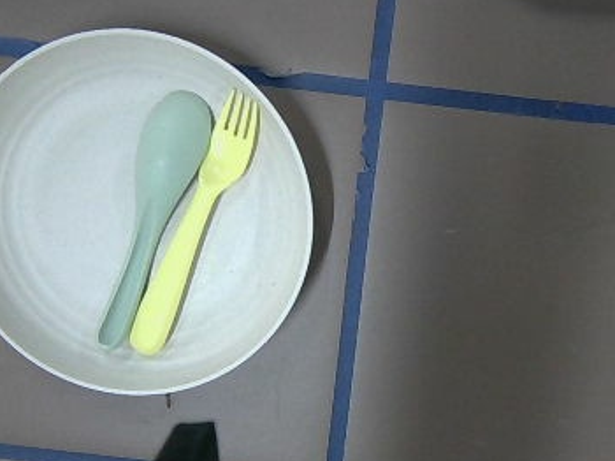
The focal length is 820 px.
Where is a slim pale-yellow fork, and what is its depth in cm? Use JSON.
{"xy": [236, 131], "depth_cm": 44.9}
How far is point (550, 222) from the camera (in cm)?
46.2
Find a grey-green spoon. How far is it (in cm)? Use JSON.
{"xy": [173, 146], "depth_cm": 44.5}
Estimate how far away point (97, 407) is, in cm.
49.0
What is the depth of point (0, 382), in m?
0.488
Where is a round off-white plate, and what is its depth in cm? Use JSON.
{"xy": [41, 199], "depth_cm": 46.3}
